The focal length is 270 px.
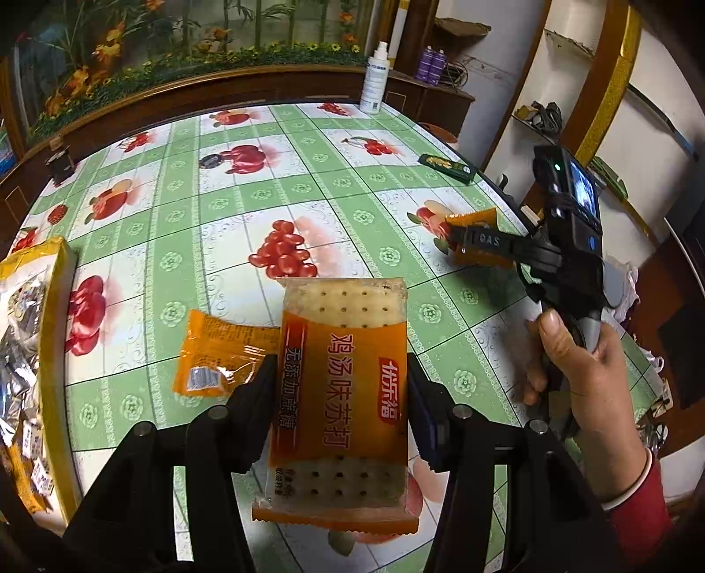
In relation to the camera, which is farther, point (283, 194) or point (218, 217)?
point (283, 194)

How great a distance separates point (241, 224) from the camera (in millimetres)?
256

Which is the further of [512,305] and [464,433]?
[512,305]

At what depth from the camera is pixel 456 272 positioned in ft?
0.853

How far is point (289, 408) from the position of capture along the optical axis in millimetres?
95

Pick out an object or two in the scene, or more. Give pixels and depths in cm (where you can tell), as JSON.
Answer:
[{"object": "cracker pack", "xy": [341, 396], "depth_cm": 9.8}, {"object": "yellow box", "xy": [35, 352]}, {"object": "green fruit-print tablecloth", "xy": [264, 198], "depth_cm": 28.5}]

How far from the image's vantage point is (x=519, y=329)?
0.230 meters

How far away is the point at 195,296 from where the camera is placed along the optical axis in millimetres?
205

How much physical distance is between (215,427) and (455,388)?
0.182m

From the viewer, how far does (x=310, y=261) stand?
241mm

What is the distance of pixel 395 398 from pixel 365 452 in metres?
0.024

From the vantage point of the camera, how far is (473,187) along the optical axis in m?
0.381

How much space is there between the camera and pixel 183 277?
21.3 centimetres

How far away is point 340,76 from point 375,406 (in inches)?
54.87

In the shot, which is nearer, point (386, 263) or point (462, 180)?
point (386, 263)

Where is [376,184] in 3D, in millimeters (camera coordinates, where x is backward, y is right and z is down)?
(-329, 48, -134)

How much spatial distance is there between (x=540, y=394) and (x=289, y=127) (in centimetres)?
51.2

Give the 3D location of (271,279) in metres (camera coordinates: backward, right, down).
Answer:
(-0.224, -0.057, -0.008)
